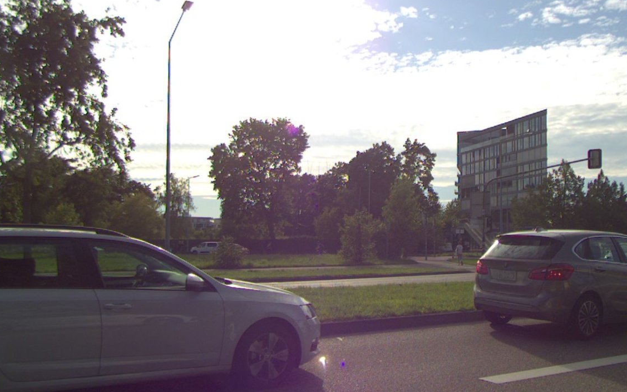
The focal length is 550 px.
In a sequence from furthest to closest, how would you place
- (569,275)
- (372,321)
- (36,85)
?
(36,85), (372,321), (569,275)

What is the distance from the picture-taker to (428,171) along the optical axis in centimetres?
7593

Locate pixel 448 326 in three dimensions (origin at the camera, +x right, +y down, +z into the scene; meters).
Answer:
(2.11, 1.95, 8.43)

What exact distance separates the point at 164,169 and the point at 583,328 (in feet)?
59.3

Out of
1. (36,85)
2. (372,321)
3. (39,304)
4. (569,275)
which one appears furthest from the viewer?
(36,85)

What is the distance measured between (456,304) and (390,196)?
35542 mm

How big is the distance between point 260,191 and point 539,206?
40.4m

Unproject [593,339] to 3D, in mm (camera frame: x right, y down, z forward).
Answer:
(3944, 1951, 7582)

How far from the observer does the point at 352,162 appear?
79914 mm

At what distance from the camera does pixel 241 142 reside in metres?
80.1

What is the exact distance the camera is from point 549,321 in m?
8.88

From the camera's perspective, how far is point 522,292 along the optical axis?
309 inches

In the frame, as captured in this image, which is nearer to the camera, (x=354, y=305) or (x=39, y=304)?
(x=39, y=304)

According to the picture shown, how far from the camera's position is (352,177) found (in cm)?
7977

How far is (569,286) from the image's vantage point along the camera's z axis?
25.1 ft

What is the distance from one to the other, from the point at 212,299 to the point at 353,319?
3.82 meters

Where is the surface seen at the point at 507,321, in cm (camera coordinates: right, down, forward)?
(323, 200, 897)

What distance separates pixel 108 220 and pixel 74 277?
3176 inches

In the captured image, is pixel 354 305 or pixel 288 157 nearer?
pixel 354 305

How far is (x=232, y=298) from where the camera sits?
5060 millimetres

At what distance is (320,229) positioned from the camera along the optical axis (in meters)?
74.4

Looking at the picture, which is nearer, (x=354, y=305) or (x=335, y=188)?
(x=354, y=305)

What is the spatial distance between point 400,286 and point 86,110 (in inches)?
549
